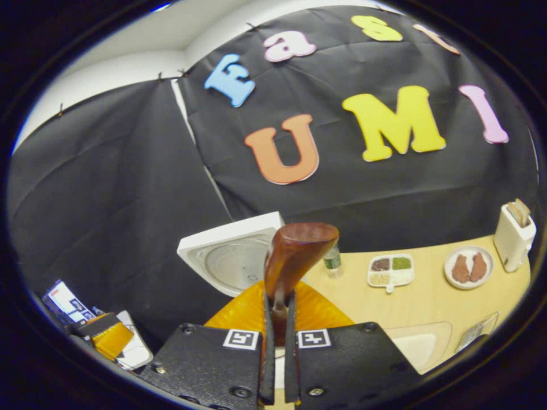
**Find the dark brown wooden spoon and give the pixel.**
(296,253)

